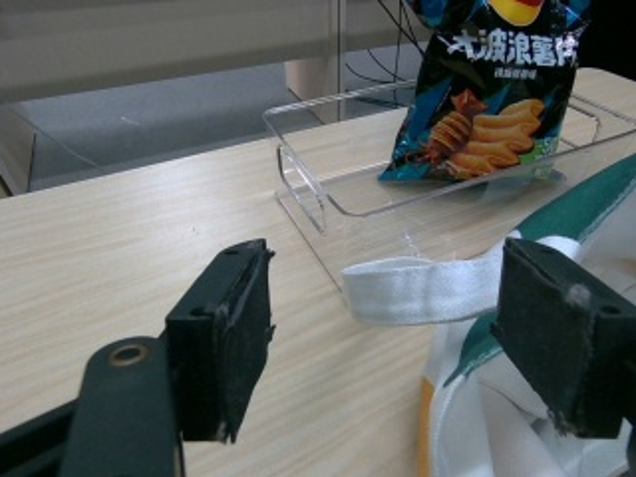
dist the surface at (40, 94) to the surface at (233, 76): 1.16 metres
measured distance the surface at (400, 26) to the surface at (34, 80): 1.21 metres
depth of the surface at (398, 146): 0.36 metres
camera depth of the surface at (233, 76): 2.36 metres
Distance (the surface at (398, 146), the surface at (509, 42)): 0.11 metres
